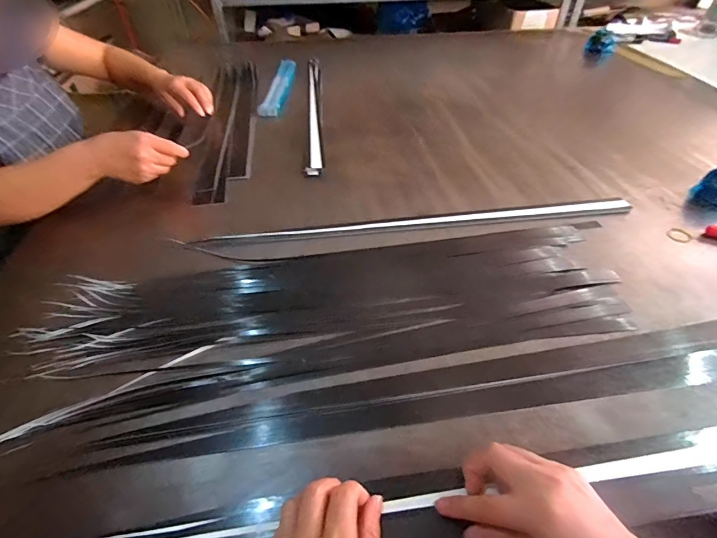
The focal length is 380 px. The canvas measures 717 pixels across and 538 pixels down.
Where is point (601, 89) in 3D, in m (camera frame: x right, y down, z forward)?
(0.785, -0.579, 1.219)

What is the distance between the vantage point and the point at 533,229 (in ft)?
1.802

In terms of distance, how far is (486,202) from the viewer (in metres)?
0.615

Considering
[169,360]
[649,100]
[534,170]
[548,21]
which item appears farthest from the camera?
[548,21]

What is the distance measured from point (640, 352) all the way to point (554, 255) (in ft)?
0.529

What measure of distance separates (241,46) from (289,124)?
0.950 metres

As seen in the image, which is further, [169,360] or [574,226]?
[574,226]

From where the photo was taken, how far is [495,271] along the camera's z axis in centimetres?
49.8

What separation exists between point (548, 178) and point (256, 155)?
539 mm

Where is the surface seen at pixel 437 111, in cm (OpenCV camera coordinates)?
(18.9, -38.0, 90.8)

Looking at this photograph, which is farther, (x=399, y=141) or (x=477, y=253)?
(x=399, y=141)

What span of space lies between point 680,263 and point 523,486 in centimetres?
42.9

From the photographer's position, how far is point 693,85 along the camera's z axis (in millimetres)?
1059

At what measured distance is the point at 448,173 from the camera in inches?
27.18

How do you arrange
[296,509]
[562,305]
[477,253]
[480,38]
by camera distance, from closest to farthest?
[296,509]
[562,305]
[477,253]
[480,38]

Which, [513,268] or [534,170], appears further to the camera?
[534,170]

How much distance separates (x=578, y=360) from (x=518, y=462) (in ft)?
0.541

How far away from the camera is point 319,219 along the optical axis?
23.12 inches

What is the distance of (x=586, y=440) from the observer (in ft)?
1.135

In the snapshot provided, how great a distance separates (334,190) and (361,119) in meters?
0.257

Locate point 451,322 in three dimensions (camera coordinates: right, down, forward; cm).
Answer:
(11.0, 6.4, 44.6)

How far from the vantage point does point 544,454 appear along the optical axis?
1.121ft

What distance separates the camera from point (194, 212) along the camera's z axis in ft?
2.054
